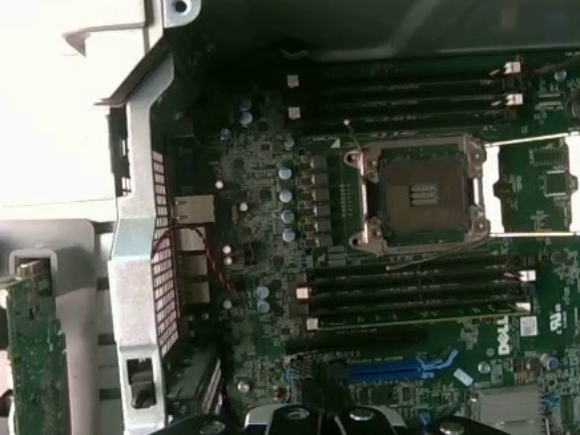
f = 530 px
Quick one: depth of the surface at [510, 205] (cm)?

35.3 cm

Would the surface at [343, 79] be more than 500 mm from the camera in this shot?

no

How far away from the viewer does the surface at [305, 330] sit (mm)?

351 mm

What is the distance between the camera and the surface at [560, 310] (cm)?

35.6 cm

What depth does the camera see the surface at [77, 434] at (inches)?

14.3 in

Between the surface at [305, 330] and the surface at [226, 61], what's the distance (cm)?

18.2 cm

